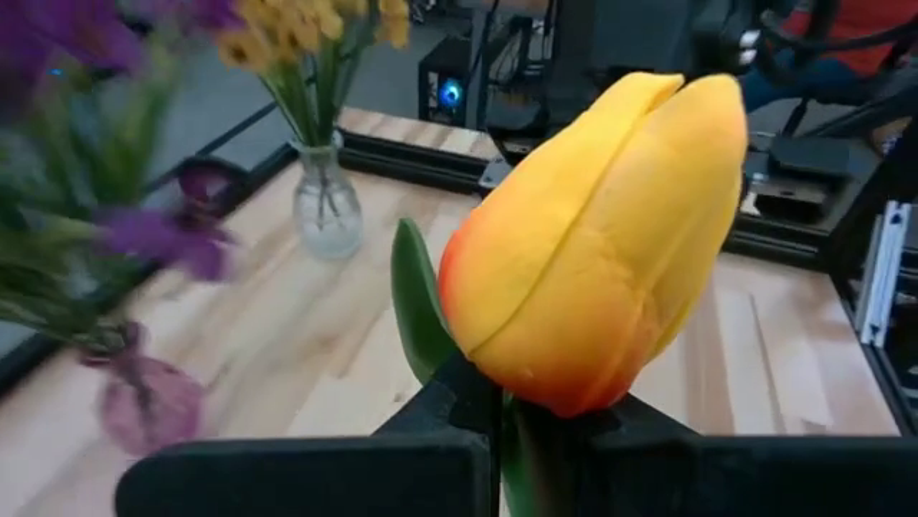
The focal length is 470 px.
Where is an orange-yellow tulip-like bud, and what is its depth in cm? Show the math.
Pixel: (581, 253)
Edge pixels: (485, 374), (738, 87)
Size in the image = sqrt((738 - 485)^2 + (374 - 87)^2) = 383 px
Real size: about 6.0 cm
Depth = focal length * real size / size in the image = 470 * 6.0 / 383 = 7.4 cm
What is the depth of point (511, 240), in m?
0.073
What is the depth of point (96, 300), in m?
0.250
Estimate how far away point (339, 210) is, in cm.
49.7
